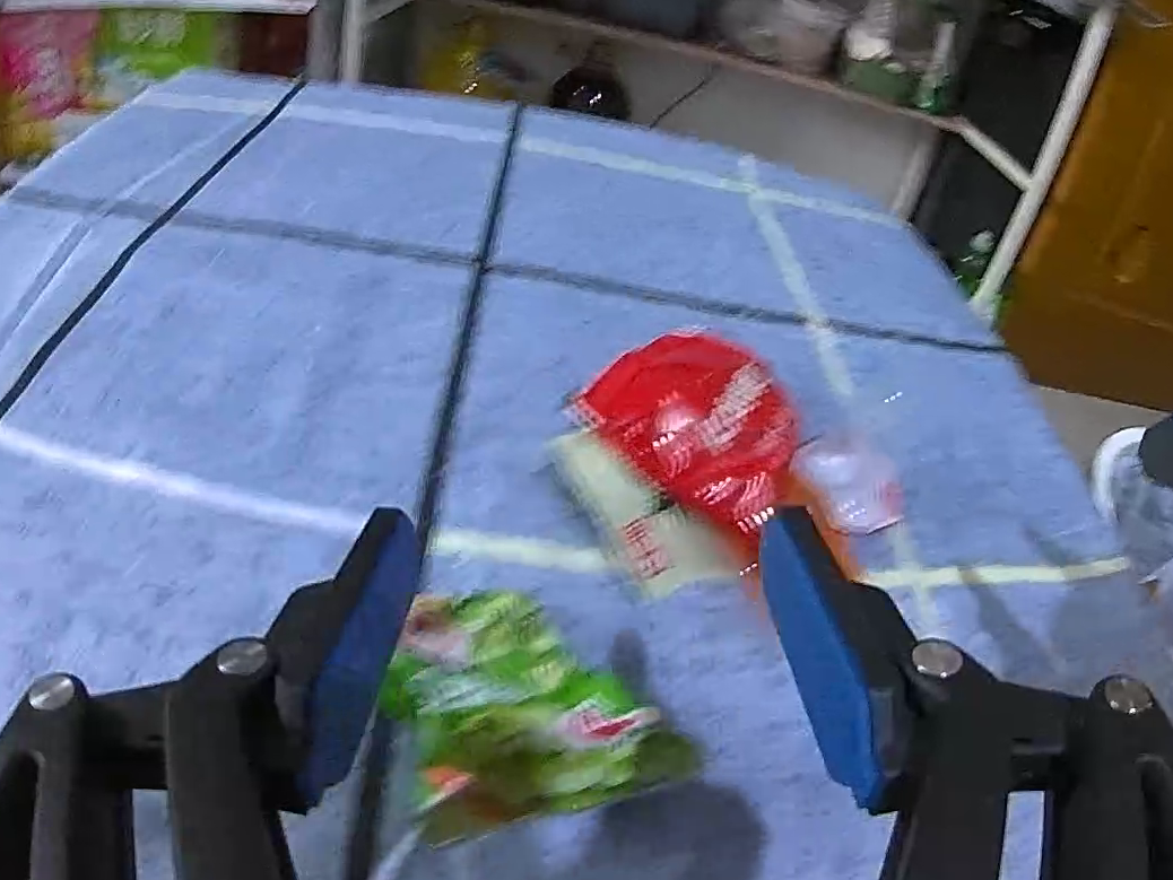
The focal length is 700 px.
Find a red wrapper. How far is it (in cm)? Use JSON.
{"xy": [693, 427], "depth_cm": 21.7}
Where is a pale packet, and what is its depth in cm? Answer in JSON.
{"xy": [636, 523], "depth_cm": 20.0}
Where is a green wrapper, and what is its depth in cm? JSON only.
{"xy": [529, 715], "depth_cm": 13.0}
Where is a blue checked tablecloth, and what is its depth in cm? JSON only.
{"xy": [145, 376], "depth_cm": 21.5}
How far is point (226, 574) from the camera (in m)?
0.167
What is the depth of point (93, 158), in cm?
32.8
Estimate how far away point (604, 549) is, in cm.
20.5
